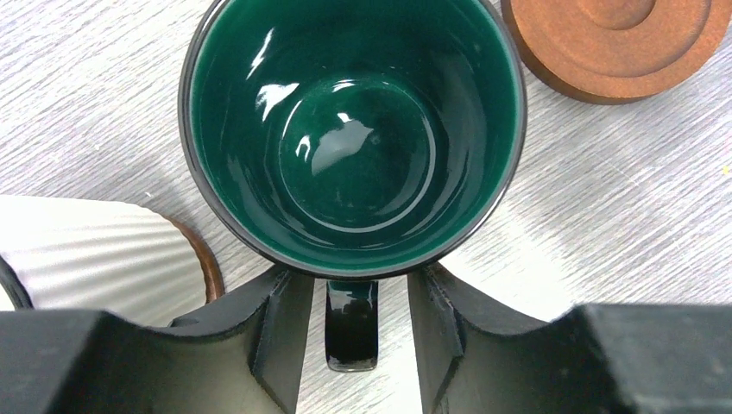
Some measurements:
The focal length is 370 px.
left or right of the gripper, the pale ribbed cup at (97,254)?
Left.
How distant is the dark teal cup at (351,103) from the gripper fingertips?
About 0.058 meters.
